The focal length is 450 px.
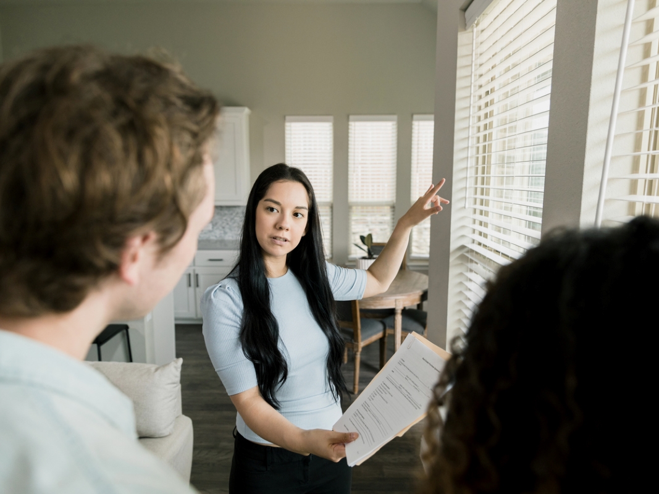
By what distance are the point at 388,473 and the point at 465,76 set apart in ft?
7.28

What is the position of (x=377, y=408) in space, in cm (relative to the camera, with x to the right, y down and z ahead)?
(13, 43, 119)

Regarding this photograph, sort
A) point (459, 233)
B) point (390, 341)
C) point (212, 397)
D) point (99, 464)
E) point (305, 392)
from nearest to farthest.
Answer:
point (99, 464), point (305, 392), point (459, 233), point (212, 397), point (390, 341)

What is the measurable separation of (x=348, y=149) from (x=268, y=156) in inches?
38.9

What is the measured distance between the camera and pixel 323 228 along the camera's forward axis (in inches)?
224

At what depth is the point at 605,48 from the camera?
0.87 metres

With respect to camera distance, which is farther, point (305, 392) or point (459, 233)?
point (459, 233)

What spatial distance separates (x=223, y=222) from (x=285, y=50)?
221 cm

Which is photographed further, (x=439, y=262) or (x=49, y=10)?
(x=49, y=10)

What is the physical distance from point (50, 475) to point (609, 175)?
40.7 inches

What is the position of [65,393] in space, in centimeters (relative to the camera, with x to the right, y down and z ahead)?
(-28, 15, 47)

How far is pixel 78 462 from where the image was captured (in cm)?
42

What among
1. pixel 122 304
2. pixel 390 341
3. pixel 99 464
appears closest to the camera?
pixel 99 464

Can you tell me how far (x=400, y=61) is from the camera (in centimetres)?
530

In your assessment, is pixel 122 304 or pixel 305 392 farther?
pixel 305 392

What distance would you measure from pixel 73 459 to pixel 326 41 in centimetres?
558

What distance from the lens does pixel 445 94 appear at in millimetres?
1993

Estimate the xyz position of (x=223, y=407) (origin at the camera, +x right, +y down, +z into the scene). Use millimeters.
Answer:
(-798, 1216, 3361)

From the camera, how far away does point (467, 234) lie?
1.86 meters

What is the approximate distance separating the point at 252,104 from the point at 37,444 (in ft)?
17.8

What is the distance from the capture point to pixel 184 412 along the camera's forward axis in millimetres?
3277

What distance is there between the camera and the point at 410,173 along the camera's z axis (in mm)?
5496

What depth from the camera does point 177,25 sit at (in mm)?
5338
